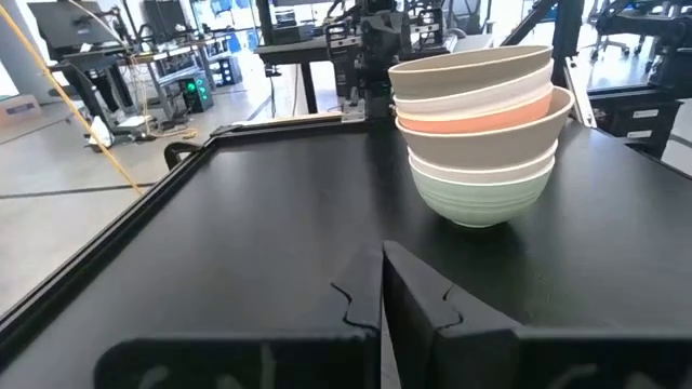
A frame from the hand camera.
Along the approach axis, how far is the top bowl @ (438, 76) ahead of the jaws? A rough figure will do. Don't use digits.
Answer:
twenty-one centimetres
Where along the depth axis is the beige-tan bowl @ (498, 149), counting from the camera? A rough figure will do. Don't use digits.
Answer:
thirty centimetres
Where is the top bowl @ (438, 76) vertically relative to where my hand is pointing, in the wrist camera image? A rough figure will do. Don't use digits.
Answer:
five centimetres up
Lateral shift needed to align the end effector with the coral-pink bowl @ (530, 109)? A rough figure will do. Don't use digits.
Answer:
fourteen centimetres right
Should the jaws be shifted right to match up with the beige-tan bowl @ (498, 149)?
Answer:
yes
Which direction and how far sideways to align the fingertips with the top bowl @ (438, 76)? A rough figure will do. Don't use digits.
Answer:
six centimetres right
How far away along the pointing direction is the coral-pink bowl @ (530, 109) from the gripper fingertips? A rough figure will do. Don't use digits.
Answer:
twenty centimetres
